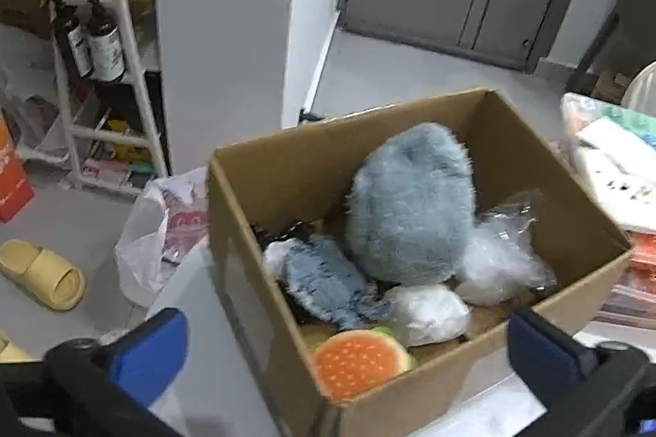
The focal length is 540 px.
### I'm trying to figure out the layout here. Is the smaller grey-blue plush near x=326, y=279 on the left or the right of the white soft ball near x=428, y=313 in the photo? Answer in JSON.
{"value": "left"}

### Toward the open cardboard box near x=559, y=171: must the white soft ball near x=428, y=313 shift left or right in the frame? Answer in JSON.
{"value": "right"}

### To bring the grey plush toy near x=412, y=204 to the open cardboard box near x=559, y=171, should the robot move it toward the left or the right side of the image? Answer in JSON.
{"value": "right"}

